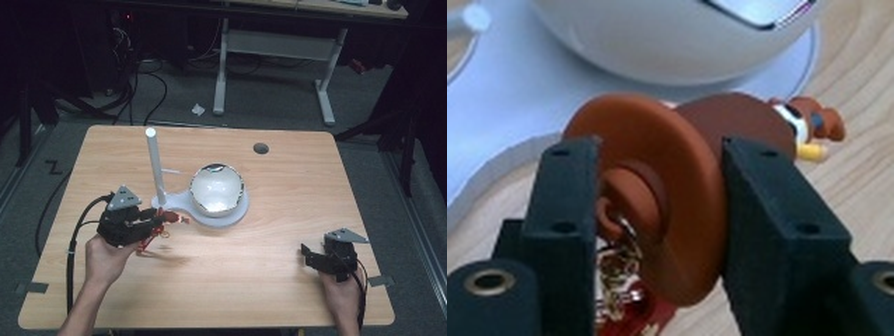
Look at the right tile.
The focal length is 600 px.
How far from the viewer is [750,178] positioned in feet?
0.277

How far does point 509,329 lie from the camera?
60 millimetres

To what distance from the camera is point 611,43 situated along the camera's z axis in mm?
218

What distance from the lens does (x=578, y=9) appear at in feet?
0.690

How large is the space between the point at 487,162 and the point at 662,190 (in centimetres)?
15.6

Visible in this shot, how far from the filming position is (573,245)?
0.071m

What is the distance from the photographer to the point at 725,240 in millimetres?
91

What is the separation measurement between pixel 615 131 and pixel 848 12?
275 mm

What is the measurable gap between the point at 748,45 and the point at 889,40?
0.144 meters

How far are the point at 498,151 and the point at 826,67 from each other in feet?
0.557

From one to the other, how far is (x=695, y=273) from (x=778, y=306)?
0.059ft

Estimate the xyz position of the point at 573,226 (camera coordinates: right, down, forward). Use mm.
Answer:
(-12, 7, 74)

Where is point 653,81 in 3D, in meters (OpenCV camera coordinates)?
(-0.008, -0.035, 0.244)

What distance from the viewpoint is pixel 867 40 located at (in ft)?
1.074

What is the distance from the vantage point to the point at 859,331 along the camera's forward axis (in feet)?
0.221

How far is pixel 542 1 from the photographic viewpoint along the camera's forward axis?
0.729ft

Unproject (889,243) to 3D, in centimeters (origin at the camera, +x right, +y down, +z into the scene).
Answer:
(8.9, 3.1, 26.0)

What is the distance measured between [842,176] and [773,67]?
5.9cm
